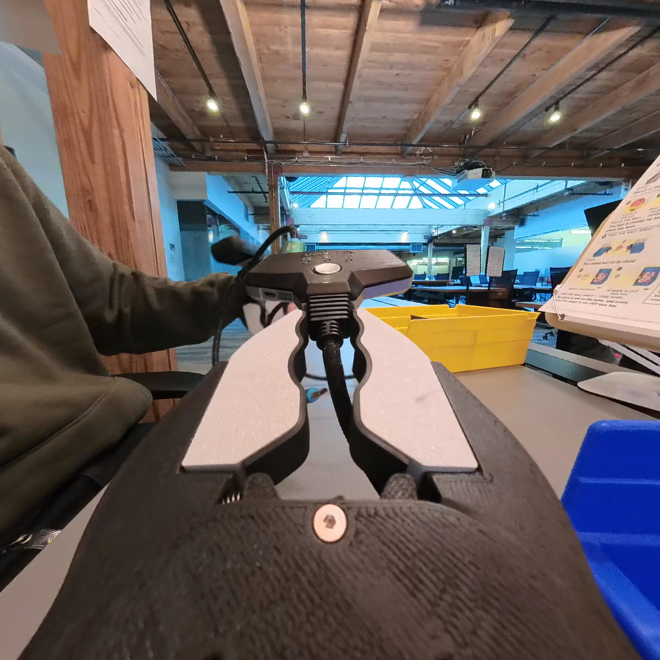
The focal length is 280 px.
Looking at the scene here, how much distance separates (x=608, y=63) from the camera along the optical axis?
3.331 metres

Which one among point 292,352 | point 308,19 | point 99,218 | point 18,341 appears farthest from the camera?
point 308,19

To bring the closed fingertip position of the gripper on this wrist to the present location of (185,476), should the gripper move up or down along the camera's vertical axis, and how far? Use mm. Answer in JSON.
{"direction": "down", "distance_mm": 40}

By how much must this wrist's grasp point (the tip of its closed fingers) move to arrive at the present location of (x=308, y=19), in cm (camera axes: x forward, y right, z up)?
(263.4, -21.9, 310.6)

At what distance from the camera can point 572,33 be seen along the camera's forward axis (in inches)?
115.73

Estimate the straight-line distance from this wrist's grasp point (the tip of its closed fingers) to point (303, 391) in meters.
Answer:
0.067

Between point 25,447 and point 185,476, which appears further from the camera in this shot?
point 25,447

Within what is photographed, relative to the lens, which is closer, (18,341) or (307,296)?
(307,296)

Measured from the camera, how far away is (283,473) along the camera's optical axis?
7.4 cm

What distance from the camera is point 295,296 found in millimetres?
154

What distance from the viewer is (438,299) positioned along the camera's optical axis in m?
3.828

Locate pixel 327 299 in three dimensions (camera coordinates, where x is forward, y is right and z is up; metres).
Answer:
(0.134, -0.001, 0.015)

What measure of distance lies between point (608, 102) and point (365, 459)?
6386 mm

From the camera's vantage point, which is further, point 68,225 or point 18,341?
point 68,225

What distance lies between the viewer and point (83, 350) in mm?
324

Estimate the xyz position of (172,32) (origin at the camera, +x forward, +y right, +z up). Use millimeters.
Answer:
(2854, -1625, 3067)

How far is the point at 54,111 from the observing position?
0.740 meters

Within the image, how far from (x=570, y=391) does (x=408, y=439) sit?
483mm

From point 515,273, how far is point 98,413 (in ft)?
14.592

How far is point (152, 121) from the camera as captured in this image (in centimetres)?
430.2

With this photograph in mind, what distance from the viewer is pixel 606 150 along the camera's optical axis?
496.4 centimetres

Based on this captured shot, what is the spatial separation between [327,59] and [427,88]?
1.463m

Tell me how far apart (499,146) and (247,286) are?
20.917 feet

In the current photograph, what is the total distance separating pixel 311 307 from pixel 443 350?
400 millimetres

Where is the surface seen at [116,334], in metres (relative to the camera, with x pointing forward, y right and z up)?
(0.439, -0.340, -0.007)

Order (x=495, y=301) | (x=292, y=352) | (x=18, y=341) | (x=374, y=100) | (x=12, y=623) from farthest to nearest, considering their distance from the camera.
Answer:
(x=374, y=100) > (x=495, y=301) > (x=18, y=341) > (x=12, y=623) > (x=292, y=352)

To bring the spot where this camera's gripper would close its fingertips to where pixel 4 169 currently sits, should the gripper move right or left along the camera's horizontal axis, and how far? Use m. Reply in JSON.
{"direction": "left", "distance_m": 0.316}
